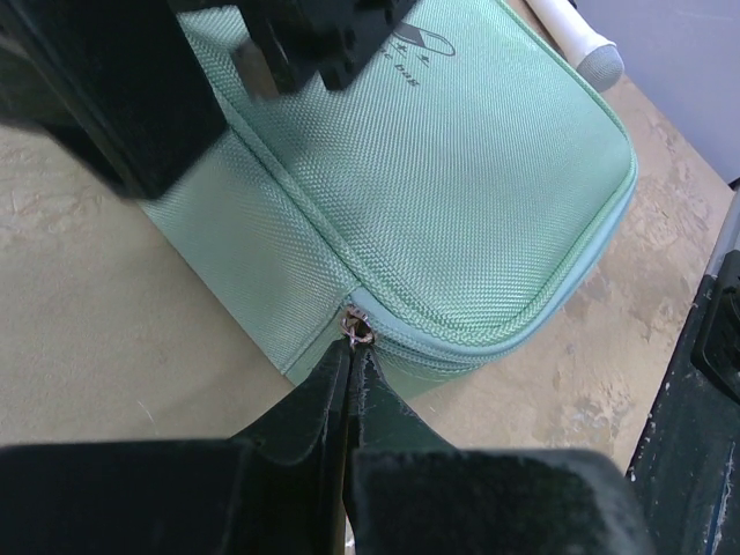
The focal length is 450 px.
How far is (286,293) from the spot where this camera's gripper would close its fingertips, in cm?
3.3

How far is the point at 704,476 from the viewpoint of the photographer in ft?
0.96

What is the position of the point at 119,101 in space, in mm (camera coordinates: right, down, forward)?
(-39, -27, 67)

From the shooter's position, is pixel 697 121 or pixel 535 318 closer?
pixel 535 318

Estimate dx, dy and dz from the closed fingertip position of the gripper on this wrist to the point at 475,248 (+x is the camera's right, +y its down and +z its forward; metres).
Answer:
(0.042, -0.036, 0.007)

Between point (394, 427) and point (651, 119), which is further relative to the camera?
point (651, 119)

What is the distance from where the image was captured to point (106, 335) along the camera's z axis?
7.08 inches

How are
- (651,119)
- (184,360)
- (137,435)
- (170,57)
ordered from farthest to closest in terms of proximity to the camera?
(651,119) > (184,360) > (137,435) > (170,57)

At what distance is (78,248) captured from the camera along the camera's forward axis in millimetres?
190

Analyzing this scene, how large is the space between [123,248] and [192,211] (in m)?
0.05

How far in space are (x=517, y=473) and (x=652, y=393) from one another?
0.35m

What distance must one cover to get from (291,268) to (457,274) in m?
0.05

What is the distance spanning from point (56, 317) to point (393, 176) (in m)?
0.14

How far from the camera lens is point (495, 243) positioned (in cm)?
16.0

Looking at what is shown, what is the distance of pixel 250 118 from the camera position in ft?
0.47

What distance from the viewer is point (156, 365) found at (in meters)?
0.18

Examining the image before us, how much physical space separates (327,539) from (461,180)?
0.13 meters

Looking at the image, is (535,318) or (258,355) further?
(258,355)

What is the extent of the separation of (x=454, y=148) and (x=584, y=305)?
0.683 feet

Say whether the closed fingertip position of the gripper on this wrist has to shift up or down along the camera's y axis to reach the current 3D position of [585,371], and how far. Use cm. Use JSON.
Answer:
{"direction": "down", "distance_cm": 3.5}

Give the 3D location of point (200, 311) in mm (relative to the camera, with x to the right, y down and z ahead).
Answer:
(-79, 14, 201)

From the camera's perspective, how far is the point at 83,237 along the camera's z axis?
193mm

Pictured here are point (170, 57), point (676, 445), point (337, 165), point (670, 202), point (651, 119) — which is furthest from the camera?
point (651, 119)

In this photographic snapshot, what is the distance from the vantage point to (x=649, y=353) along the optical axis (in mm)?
337

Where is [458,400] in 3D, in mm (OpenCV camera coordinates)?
(43, 64, 241)

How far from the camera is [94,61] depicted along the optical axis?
0.205 ft

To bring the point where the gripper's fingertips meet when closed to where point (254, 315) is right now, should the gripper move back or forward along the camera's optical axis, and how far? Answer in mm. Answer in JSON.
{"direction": "forward", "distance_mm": 33}
